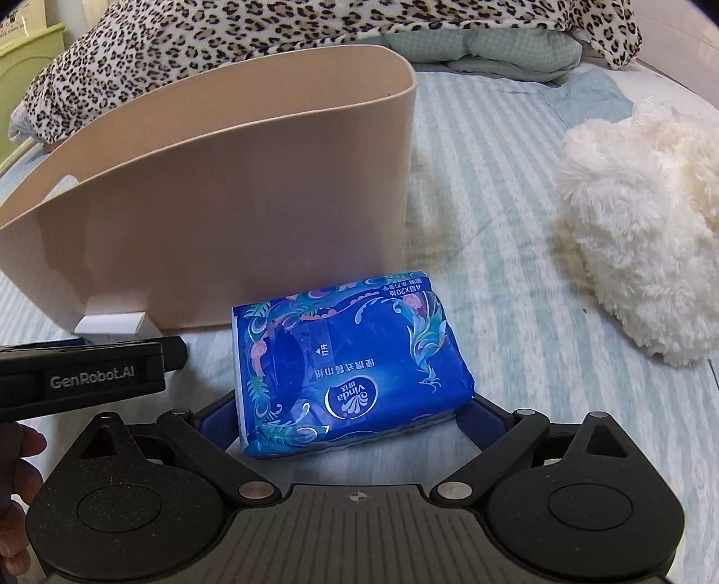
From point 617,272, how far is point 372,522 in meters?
0.161

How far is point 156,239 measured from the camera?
0.120 meters

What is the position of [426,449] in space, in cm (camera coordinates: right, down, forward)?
(3.1, 5.9, 13.9)

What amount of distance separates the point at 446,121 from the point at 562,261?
0.228m

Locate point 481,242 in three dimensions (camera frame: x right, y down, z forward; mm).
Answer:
(81, -48, 206)

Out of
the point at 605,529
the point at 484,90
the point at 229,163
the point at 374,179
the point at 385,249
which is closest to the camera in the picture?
the point at 605,529

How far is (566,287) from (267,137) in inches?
7.26

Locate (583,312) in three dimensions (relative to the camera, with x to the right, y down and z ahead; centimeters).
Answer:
(13.5, -0.2, 16.9)

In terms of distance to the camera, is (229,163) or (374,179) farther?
(374,179)

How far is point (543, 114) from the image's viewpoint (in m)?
0.354

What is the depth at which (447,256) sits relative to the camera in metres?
0.201

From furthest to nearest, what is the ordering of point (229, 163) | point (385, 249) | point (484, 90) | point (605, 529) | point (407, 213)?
point (484, 90), point (407, 213), point (385, 249), point (229, 163), point (605, 529)

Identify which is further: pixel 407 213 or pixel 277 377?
pixel 407 213

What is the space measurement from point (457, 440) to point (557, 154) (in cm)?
32.1

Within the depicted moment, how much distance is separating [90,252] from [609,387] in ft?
0.888

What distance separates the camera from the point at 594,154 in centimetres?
12.1

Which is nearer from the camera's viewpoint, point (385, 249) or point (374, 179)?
point (374, 179)

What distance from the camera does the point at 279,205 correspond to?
0.383 ft

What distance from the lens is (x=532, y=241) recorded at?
0.203 m

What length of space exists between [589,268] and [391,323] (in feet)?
0.418

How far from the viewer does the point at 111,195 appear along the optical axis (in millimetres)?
97

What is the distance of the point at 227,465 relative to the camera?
6.5 centimetres

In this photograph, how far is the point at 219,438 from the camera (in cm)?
10.4
